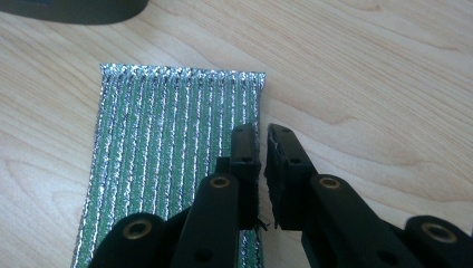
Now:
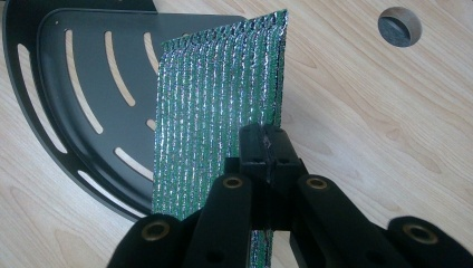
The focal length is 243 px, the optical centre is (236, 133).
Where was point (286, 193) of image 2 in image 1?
on the gripper
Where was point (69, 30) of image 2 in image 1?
out of view
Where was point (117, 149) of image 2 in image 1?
out of view
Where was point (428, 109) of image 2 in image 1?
out of view
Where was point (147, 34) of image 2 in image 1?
out of view
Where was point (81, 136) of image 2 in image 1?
out of view
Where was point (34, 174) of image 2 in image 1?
out of view
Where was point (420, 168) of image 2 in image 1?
out of view
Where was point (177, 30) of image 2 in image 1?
out of view
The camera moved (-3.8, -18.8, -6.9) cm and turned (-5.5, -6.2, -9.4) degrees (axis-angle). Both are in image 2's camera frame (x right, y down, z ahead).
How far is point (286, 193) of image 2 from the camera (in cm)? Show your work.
Match in image 1: it moves with the camera, so can't triangulate
Estimated depth ~ 7.9 cm
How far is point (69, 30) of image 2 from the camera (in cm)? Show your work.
Match in image 1: out of view, so can't triangulate
Estimated depth ~ 25.2 cm
